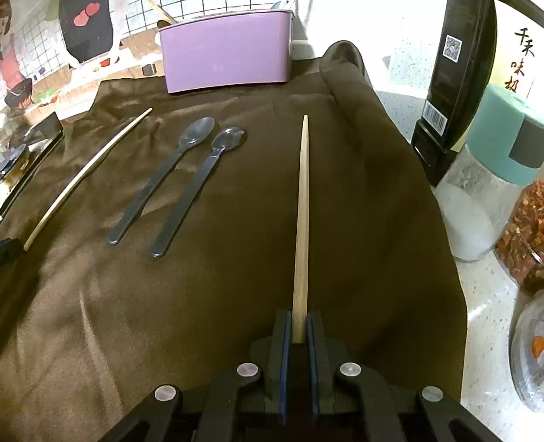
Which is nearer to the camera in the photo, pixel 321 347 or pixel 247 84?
pixel 321 347

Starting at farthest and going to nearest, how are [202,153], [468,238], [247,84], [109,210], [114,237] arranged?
[247,84]
[202,153]
[109,210]
[114,237]
[468,238]

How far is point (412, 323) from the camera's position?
0.340 feet

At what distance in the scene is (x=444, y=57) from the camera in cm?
14.6

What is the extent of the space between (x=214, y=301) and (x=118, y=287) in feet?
0.242

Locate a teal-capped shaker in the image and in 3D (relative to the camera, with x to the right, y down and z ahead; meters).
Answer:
(486, 180), at (0.120, -0.027, 0.114)

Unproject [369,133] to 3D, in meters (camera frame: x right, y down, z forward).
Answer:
(0.073, -0.068, 0.187)

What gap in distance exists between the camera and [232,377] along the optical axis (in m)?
0.070

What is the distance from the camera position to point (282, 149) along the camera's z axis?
0.236 meters

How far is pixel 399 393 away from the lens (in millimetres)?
62

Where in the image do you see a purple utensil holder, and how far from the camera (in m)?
(226,54), 0.307 m

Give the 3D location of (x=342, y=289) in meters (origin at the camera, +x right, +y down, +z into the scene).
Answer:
(0.039, 0.037, 0.141)

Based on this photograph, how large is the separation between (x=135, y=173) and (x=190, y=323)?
0.171 m

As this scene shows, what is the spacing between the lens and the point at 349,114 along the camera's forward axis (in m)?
0.224

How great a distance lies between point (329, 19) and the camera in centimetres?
33.3

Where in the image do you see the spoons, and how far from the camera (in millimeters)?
(193, 186), 213 millimeters

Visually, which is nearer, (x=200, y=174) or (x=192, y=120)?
(x=200, y=174)

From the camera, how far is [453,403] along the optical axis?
0.162 feet

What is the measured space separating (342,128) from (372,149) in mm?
74

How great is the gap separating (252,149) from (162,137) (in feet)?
0.382

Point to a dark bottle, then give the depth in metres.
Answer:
[458, 83], 0.141 metres
